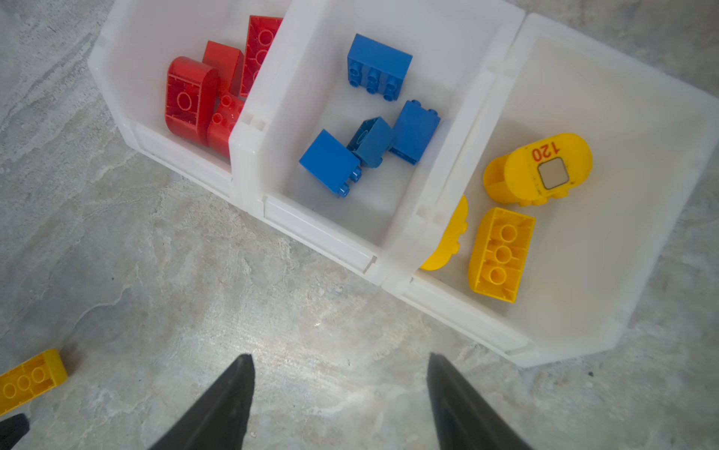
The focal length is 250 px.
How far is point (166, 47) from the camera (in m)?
0.200
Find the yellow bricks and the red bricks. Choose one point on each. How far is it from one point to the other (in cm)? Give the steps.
Yellow bricks: at (502, 253), depth ≈ 20.1 cm
Red bricks: at (195, 93), depth ≈ 21.2 cm
Difference across the image ≈ 28.1 cm
Depth difference = 21.2 − 20.1 = 1.1 cm
Straight-line distance = √(difference across the image² + depth difference²) = √(28.1² + 1.1²) = 28.1 cm
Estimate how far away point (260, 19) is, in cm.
21.5
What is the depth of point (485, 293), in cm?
19.5
